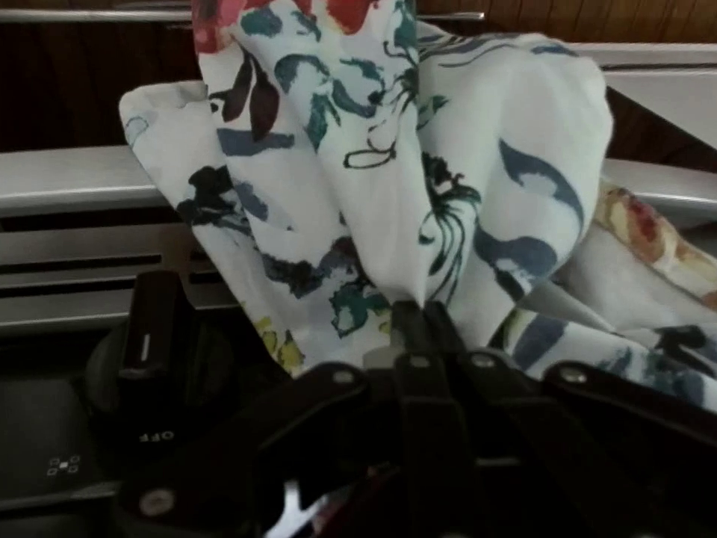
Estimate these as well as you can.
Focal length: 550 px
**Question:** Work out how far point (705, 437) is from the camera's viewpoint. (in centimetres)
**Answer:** 10.3

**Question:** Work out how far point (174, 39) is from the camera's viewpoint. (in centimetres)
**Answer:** 83.3

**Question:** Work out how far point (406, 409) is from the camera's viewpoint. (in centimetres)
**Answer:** 10.1

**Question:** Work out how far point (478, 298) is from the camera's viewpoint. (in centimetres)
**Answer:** 16.8

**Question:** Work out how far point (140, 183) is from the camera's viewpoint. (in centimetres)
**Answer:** 21.2

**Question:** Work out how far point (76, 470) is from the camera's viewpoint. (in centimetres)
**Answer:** 16.8

